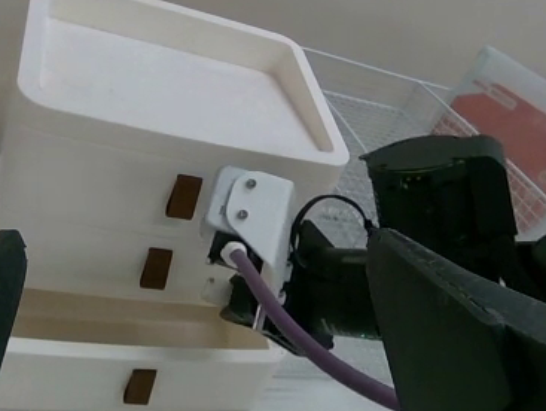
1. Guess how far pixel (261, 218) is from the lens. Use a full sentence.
The distance between the lens and pixel (261, 218) is 32.3 centimetres.
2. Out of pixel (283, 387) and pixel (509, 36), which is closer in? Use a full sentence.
Pixel (283, 387) and pixel (509, 36) differ in depth, and the closer of them is pixel (283, 387).
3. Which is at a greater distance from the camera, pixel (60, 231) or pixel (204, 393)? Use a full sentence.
Given pixel (60, 231) and pixel (204, 393), the farther one from the lens is pixel (204, 393).
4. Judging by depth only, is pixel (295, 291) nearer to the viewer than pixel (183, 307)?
Yes
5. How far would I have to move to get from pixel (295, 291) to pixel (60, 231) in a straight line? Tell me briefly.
Straight-line distance, pixel (295, 291) to pixel (60, 231): 19.3 centimetres.
